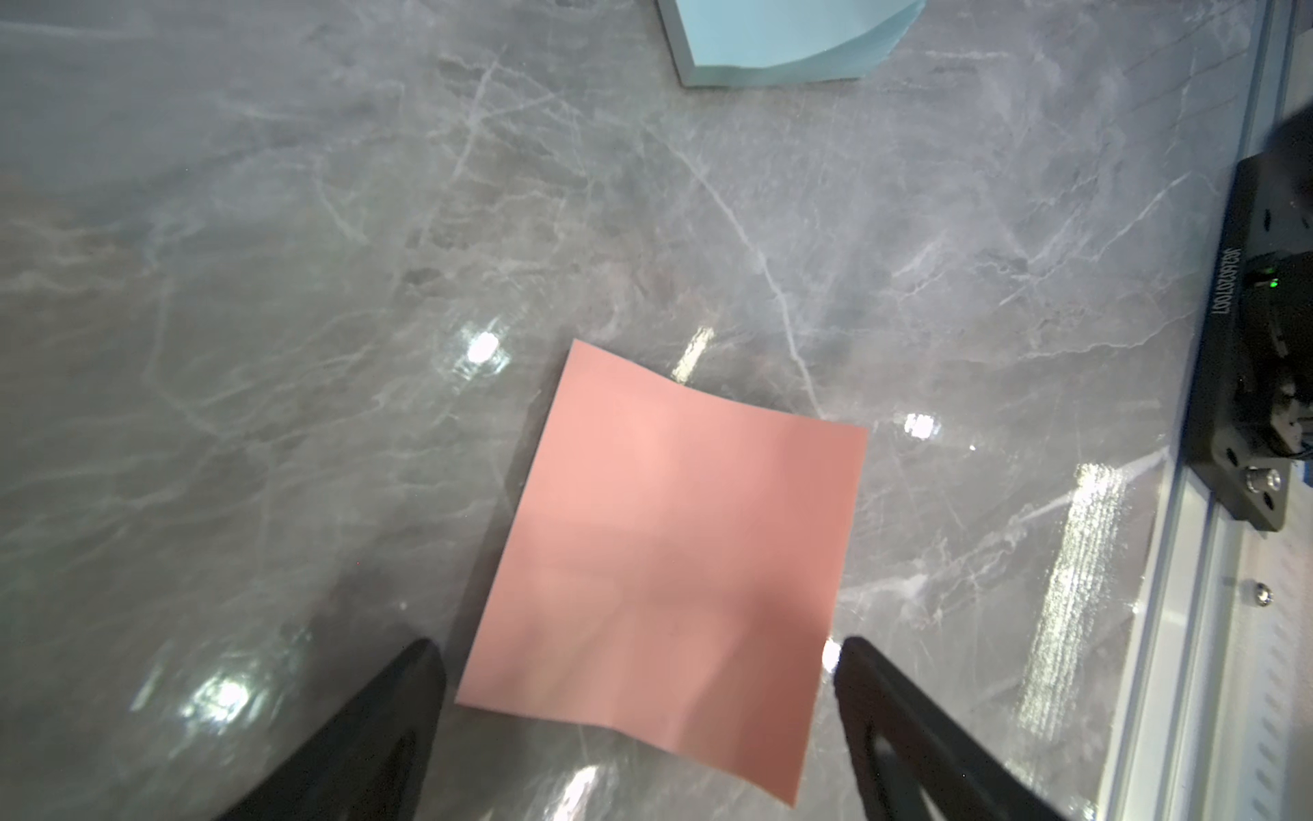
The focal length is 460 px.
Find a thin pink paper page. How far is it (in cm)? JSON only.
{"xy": [654, 628], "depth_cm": 11.1}
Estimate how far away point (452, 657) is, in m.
0.100
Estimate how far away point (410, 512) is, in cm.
10.1
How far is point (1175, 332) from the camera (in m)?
0.224
